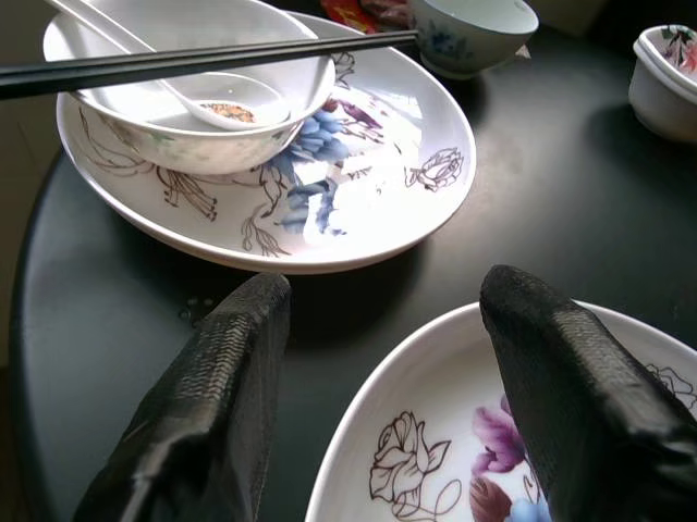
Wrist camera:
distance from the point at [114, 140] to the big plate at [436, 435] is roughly 194 millimeters
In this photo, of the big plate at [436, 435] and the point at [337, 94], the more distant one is the point at [337, 94].
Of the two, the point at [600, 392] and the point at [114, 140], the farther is the point at [114, 140].
